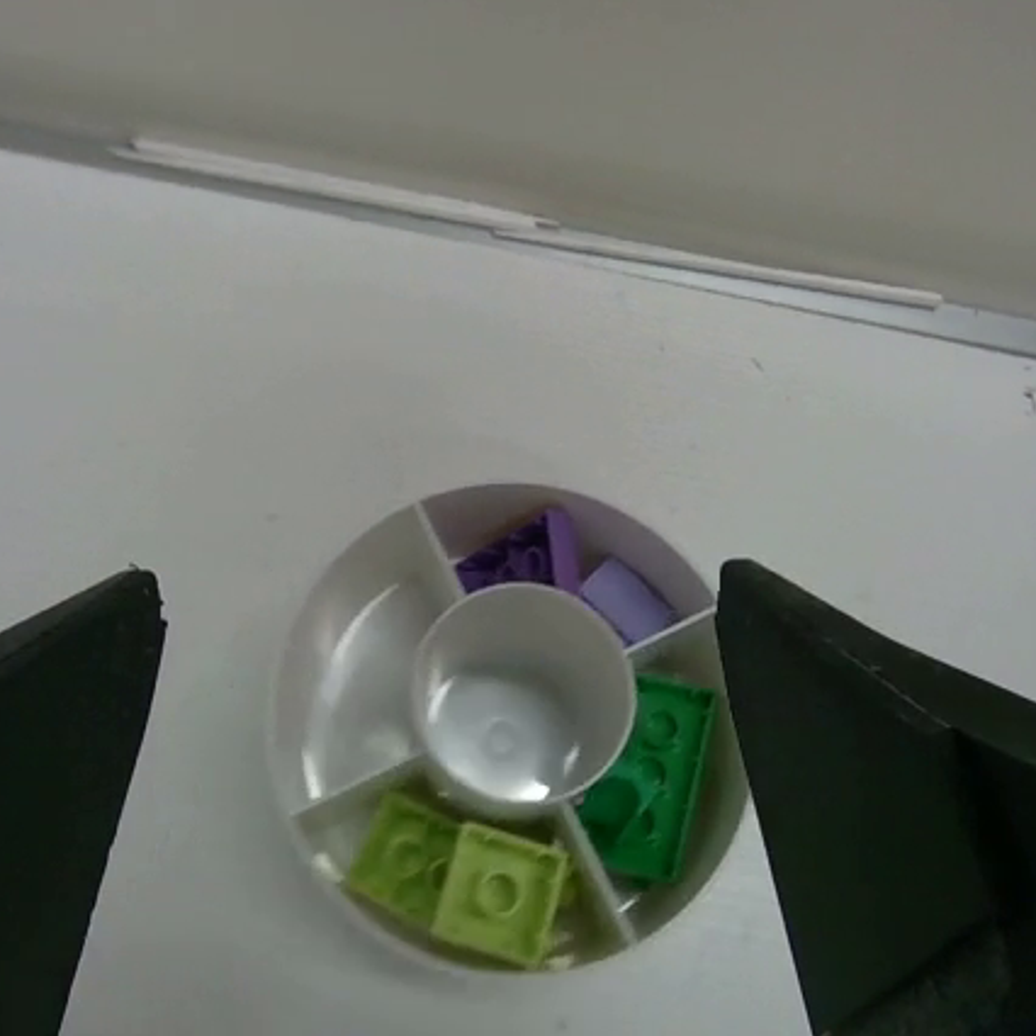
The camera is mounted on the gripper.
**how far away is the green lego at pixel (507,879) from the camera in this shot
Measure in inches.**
11.0

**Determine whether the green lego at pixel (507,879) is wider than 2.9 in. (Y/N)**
N.

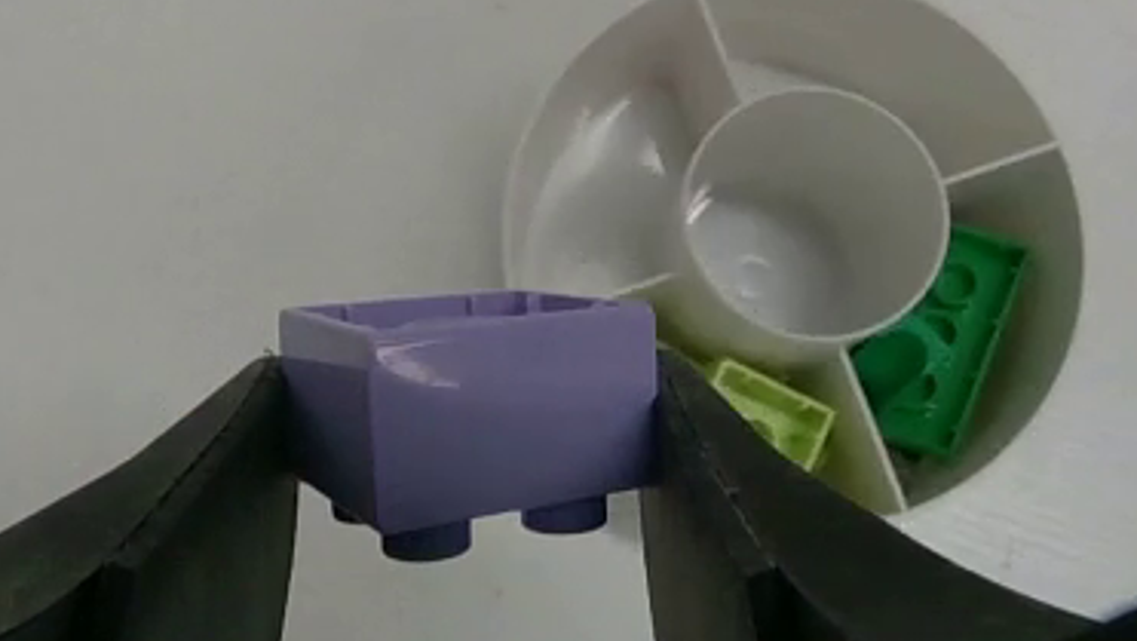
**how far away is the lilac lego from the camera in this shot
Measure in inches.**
4.9

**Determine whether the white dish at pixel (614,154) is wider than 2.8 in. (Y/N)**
Y.

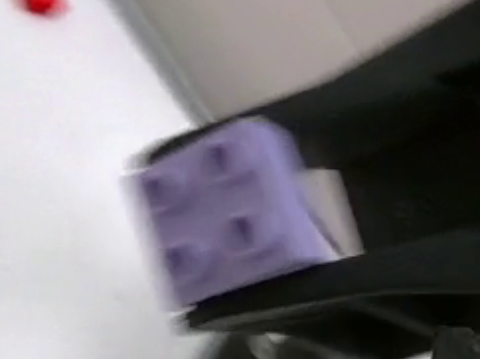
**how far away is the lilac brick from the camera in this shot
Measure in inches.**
6.2

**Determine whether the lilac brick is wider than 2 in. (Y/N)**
N.

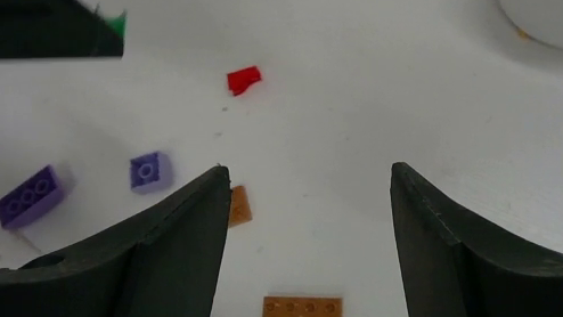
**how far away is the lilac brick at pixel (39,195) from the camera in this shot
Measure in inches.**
16.9

